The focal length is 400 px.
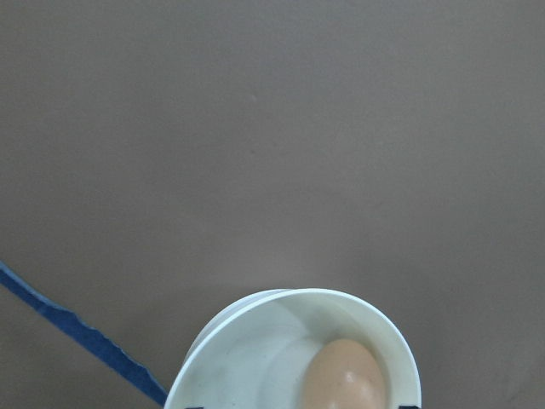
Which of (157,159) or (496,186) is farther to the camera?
(496,186)

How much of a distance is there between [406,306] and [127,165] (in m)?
0.183

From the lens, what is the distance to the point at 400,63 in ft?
0.778

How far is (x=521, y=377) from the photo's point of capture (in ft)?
0.911

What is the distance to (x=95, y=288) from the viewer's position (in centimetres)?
19.4

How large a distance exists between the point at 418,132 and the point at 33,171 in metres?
0.211

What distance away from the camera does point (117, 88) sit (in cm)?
19.2

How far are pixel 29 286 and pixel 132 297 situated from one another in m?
0.046

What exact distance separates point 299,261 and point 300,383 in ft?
0.231

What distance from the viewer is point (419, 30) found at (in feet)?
0.788

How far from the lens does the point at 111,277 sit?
196 mm

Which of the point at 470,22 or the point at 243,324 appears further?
the point at 470,22

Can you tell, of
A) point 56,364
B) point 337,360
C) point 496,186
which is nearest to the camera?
point 56,364

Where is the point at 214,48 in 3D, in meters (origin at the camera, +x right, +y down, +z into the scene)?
(-0.030, -0.082, 0.205)

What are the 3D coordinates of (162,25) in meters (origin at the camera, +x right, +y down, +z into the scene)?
(-0.055, -0.090, 0.197)

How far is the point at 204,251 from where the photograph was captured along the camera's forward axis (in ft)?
0.684

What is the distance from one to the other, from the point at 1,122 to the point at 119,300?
0.099m

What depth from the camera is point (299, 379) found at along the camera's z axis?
226mm

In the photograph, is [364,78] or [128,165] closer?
[128,165]

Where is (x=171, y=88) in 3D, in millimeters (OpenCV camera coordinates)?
(-51, -60, 200)

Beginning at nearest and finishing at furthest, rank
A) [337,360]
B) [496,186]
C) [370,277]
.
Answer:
[337,360] < [370,277] < [496,186]

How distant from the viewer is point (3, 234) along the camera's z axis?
0.181 meters

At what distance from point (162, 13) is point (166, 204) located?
9.5cm
